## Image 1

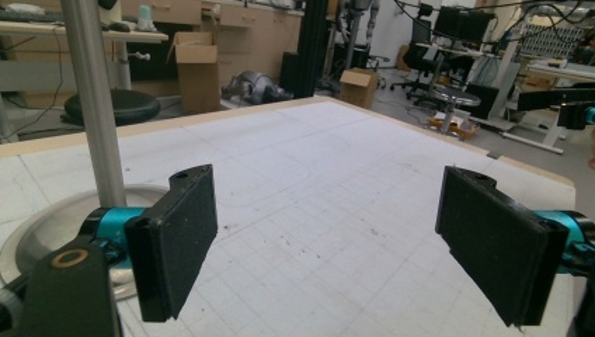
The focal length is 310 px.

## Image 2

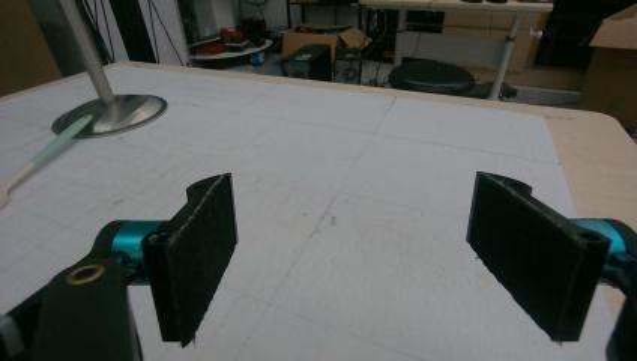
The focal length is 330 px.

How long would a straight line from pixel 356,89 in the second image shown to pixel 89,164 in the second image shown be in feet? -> 1.2 feet.
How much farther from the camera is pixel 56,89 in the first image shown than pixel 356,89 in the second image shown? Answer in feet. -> 3.6 feet.
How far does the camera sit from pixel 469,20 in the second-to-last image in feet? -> 11.5 feet.
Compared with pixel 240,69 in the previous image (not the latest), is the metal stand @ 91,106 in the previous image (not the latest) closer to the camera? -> Yes.
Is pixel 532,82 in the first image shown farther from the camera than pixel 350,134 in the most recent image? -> Yes.
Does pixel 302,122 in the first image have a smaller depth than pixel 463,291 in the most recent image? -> No.
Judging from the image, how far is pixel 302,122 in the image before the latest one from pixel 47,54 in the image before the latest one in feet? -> 7.8 feet.
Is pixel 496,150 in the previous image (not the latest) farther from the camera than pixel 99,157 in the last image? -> Yes.
